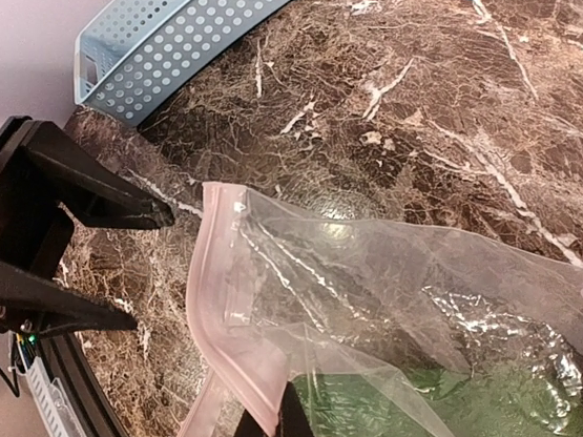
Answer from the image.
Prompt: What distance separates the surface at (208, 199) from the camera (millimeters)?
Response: Looks like 132mm.

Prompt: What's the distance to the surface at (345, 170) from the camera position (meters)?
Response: That's 0.262m.

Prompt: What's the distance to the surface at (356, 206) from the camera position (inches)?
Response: The depth is 9.8in.

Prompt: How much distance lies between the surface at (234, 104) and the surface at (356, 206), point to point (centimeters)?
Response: About 16.8cm, straight-line.

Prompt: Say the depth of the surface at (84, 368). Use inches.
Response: Roughly 12.2in from the viewpoint.

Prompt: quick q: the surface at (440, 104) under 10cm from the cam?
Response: no

